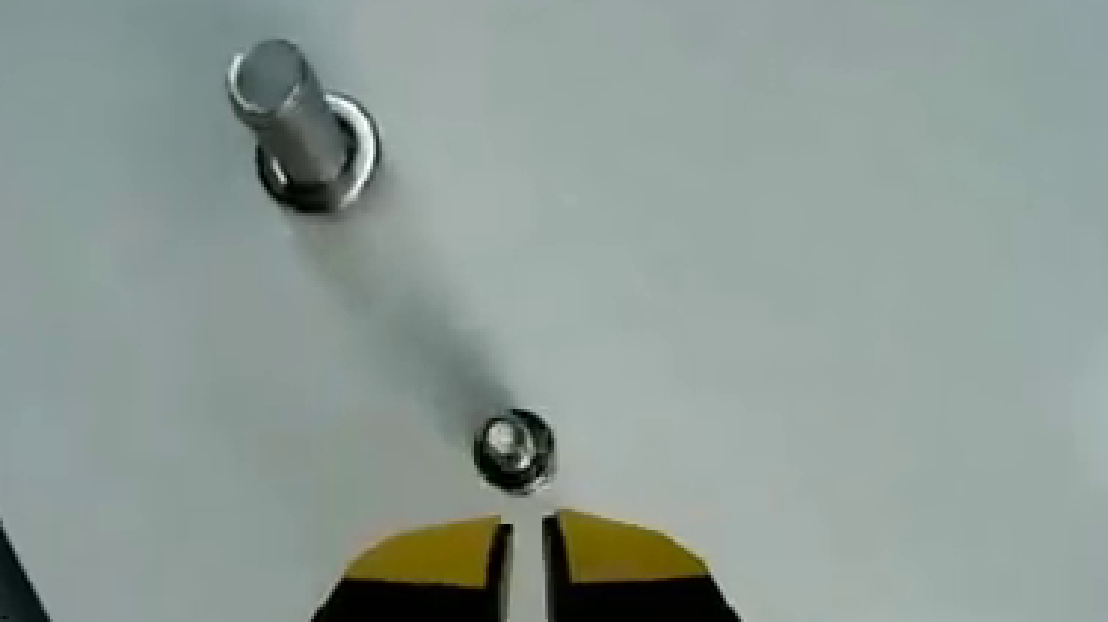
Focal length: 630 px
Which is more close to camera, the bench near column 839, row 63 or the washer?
The washer.

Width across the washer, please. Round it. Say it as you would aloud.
Two centimetres.

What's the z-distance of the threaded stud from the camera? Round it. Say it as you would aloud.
Twelve centimetres.

